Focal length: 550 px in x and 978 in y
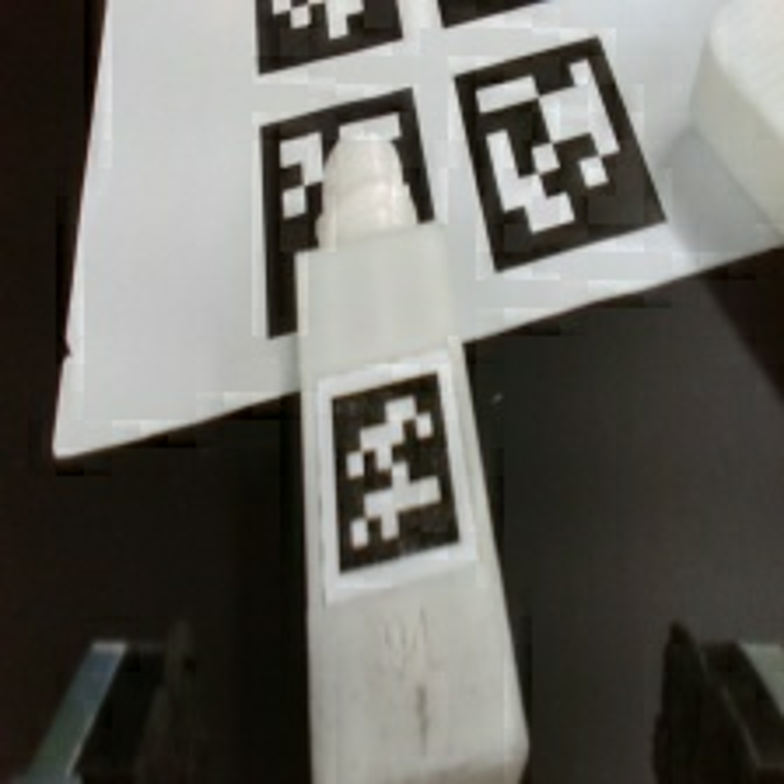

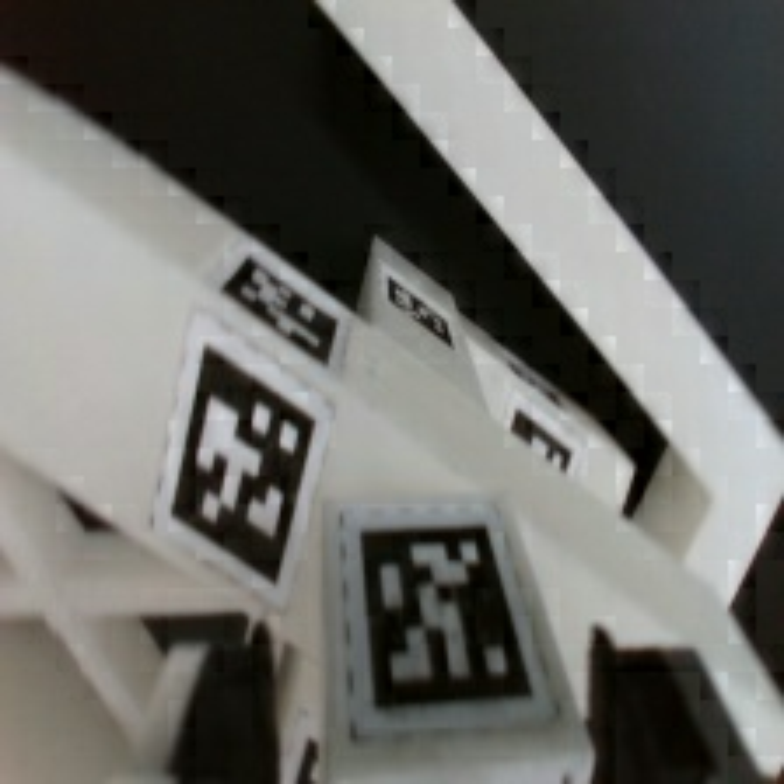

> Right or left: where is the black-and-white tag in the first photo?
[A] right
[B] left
[A]
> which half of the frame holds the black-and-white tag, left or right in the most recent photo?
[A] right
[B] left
[B]
